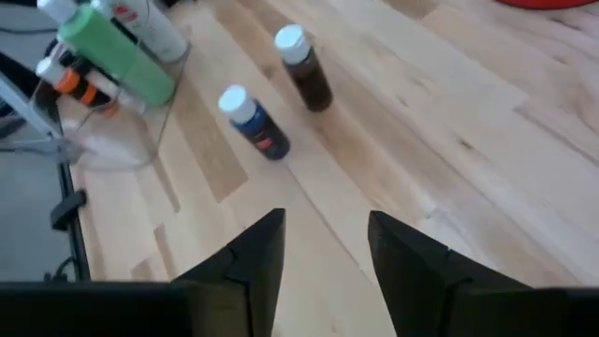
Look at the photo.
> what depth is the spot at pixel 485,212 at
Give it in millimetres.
Approximately 254 millimetres.
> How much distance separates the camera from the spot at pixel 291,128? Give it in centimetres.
35.3 centimetres from the camera.
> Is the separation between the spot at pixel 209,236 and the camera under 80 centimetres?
Yes.
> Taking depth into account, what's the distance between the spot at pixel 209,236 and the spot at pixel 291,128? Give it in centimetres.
My estimate is 15.1 centimetres.
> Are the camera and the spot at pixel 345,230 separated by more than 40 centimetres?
No.
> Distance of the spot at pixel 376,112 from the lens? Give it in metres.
The depth is 0.325 metres.
